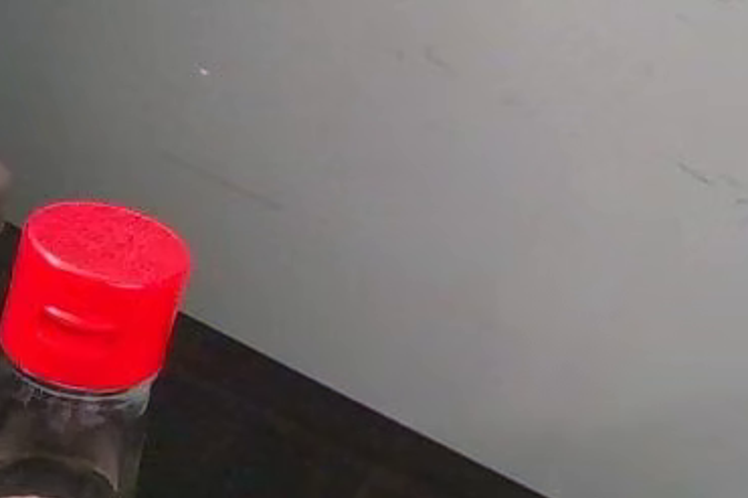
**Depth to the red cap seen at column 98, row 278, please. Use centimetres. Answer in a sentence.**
The red cap seen at column 98, row 278 lies at roughly 12.7 cm from the camera.

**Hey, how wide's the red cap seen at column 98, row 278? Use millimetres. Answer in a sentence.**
A gripper closing on the red cap seen at column 98, row 278 needs an opening of about 27 mm.

